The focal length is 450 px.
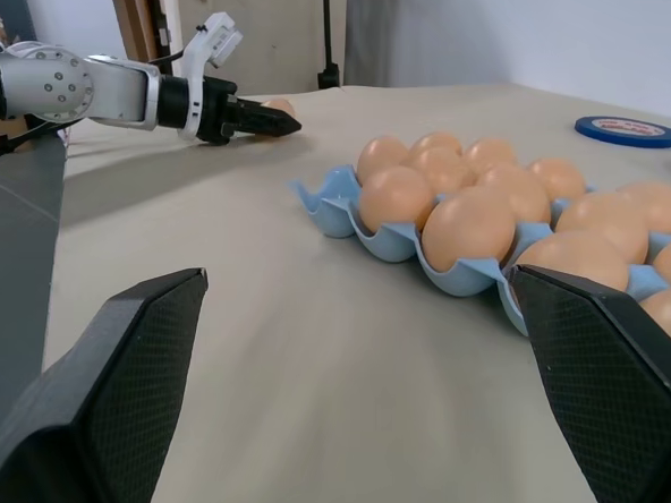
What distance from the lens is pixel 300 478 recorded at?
0.15 metres

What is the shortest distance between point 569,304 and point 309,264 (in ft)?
0.66

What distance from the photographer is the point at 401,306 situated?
9.57 inches

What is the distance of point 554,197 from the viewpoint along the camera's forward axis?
0.882 ft

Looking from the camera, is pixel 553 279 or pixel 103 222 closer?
pixel 553 279

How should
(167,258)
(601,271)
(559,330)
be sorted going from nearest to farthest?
(559,330) < (601,271) < (167,258)

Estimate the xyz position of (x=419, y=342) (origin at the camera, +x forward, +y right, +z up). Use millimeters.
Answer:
(215, 41, -44)

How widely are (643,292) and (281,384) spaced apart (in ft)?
0.55

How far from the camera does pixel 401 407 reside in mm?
176

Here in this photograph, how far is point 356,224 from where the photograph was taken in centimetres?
26.0

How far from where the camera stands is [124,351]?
0.06 m

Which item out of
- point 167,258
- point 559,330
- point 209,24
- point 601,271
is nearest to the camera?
point 559,330

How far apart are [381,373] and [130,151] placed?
1.253ft

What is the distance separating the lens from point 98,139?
0.48 m

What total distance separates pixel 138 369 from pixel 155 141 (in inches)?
18.56

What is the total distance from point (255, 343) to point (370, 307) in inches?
2.60

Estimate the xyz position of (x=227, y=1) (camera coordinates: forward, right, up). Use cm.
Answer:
(92.1, -22.7, 52.4)

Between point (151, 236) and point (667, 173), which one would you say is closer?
point (151, 236)

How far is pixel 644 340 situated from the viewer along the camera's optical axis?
0.215ft

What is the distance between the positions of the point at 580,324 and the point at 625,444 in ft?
0.06

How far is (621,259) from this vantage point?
0.648ft

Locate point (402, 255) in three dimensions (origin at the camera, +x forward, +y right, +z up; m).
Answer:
(0.258, 0.039, -0.002)
